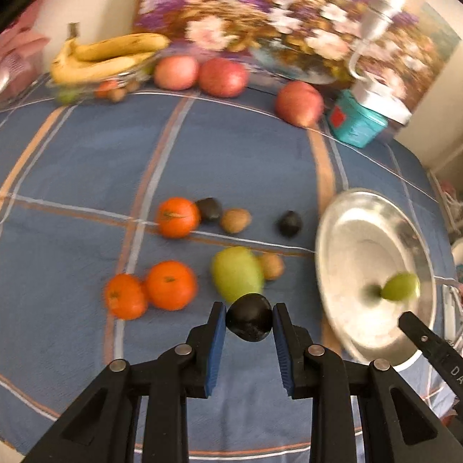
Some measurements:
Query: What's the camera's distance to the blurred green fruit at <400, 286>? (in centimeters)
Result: Depth: 20.7 centimeters.
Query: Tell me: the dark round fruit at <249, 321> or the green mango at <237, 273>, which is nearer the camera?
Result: Pretty sure it's the dark round fruit.
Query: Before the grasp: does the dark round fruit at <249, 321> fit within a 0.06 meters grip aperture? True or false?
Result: true
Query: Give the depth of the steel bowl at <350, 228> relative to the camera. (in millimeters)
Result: Its depth is about 262 millimeters.
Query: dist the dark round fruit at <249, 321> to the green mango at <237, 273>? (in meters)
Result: Approximately 0.059 meters.
